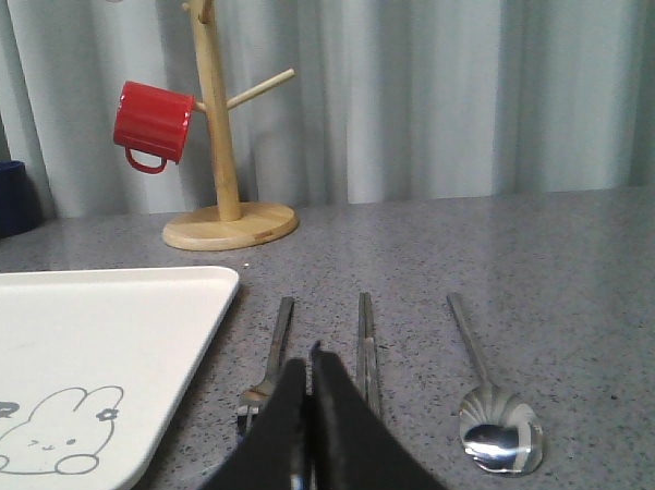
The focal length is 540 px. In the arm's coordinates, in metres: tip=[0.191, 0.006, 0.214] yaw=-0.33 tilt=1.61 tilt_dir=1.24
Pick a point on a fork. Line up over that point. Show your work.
Fork: at (254, 397)
Going straight down, the gripper lands: below the picture
Offset right in the picture ~ -0.037 m
Offset up in the picture ~ 0.135 m
Picture right, in the arm's axes = (cos(yaw), sin(yaw)) = (cos(-0.33), sin(-0.33)) = (0.946, -0.324)
Picture up, in the arm's axes = (-sin(yaw), cos(yaw)) = (0.324, 0.946)
Move = offset right * picture right + offset up * picture up = -0.037 * (0.946, -0.324) + 0.135 * (0.324, 0.946) = (0.009, 0.140) m
New position = tip + move = (0.191, 0.006) + (0.009, 0.140) = (0.200, 0.146) m
Length of the move = sqrt(0.009**2 + 0.140**2) = 0.140 m
Lined up before moving (within 0.02 m)? 0.140 >= 0.02, so no
